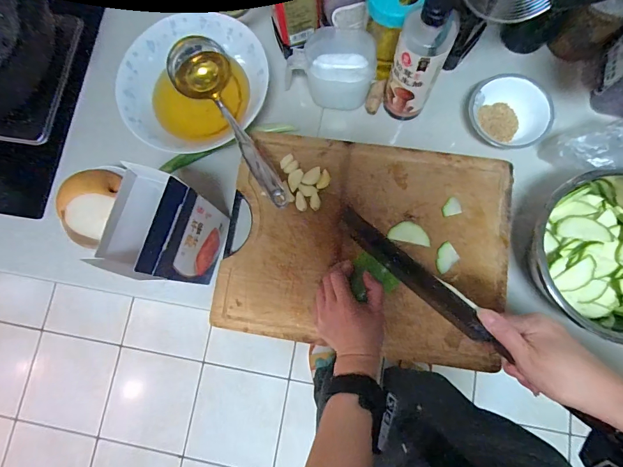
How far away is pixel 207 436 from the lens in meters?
1.283

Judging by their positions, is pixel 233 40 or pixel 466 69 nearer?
pixel 233 40

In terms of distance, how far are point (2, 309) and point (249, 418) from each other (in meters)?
1.063

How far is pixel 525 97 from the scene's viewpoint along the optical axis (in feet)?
1.844

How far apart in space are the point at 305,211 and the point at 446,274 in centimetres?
22.2

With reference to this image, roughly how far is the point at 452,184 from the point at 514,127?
149 millimetres

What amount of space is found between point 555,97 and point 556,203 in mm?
246

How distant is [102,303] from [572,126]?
1.517 m

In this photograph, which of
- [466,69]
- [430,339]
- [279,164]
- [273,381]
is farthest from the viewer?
[273,381]

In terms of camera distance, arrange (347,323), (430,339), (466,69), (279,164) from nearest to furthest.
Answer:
(347,323), (430,339), (279,164), (466,69)

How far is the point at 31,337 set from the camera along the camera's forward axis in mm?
1527

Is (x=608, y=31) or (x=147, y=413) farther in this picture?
(x=147, y=413)

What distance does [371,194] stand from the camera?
0.540 m

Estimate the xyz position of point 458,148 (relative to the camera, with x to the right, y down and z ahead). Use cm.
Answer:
(26.1, -15.0, 64.2)

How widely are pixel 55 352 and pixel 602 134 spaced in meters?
1.748

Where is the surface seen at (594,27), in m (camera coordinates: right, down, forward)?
(0.412, -0.301, 0.526)

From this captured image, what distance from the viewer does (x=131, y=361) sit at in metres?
1.371

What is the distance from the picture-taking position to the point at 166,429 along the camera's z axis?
1.313 m

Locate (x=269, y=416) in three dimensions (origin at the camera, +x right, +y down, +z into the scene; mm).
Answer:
(-148, 647, 1280)

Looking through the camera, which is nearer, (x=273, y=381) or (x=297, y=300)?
(x=297, y=300)

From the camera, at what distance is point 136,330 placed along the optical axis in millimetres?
1377

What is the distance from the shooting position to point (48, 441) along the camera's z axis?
1341 mm

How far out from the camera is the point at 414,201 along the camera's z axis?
1.762ft
